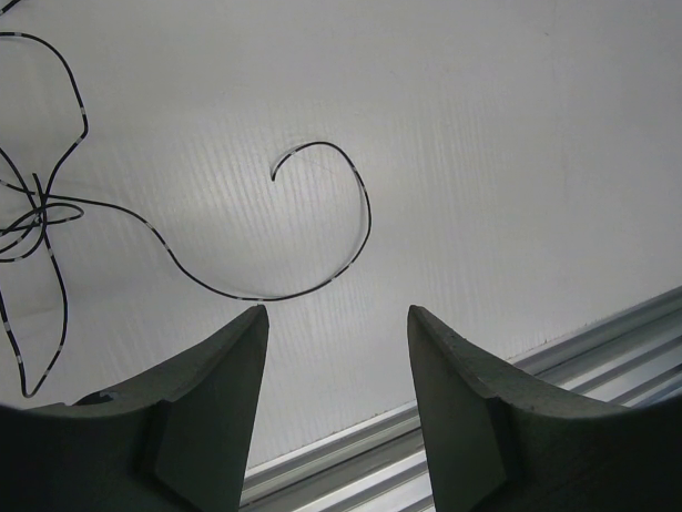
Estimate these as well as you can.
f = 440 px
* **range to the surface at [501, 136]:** 29 cm
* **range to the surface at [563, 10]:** 30 cm
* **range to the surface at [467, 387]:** 8 cm
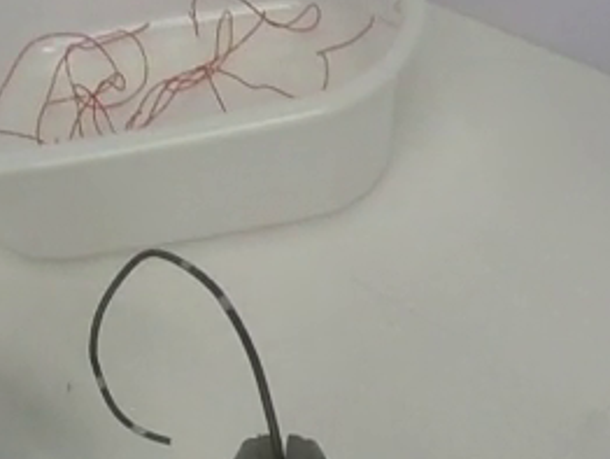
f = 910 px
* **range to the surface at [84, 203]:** 57 cm
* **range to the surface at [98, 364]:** 61 cm
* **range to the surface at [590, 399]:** 57 cm
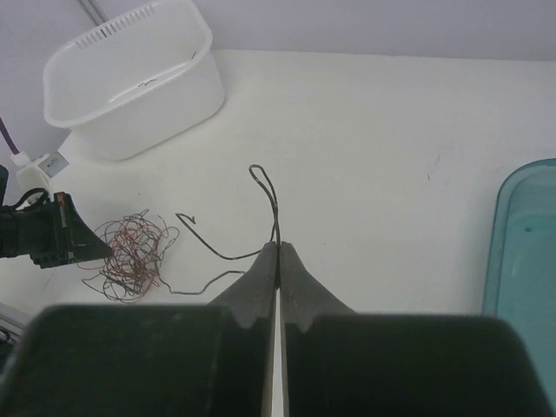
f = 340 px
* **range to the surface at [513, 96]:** 59 cm
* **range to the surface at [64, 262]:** 46 cm
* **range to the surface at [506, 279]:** 44 cm
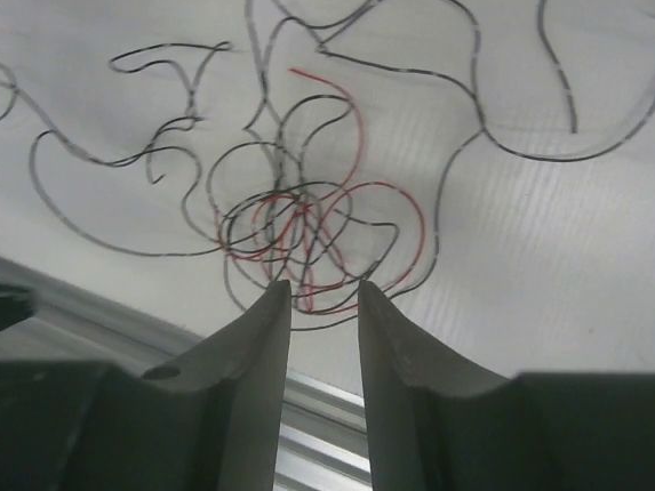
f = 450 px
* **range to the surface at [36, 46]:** 30 cm
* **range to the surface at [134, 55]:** 28 cm
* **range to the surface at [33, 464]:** 3 cm
